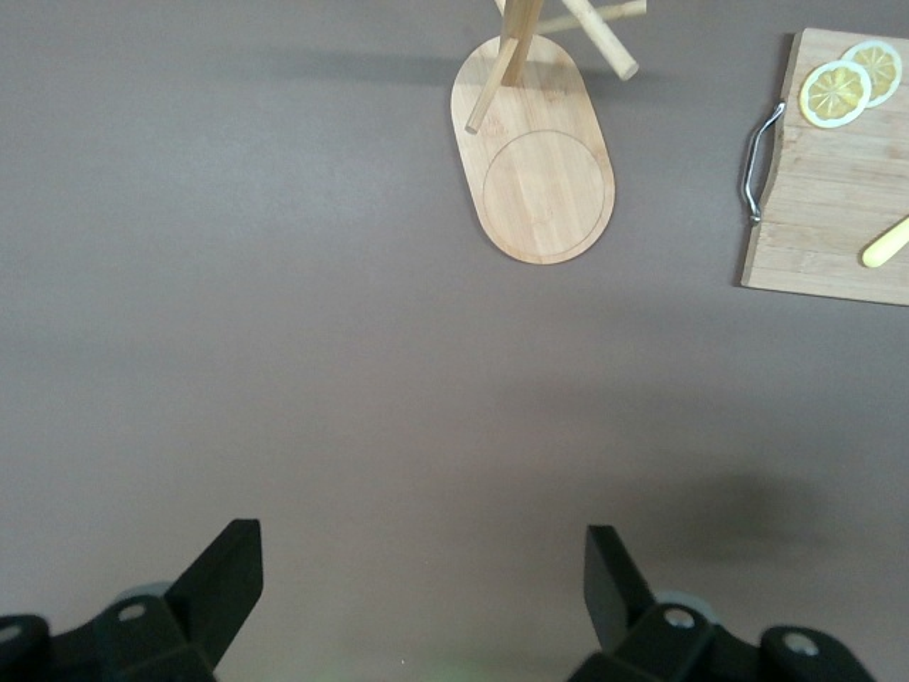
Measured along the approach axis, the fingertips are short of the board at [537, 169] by 390mm.
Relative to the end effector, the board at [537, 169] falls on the right.
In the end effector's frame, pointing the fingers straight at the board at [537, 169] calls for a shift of 86mm to the right and 201mm up.
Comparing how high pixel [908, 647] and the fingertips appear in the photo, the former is lower.
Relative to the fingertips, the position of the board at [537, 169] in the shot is higher.
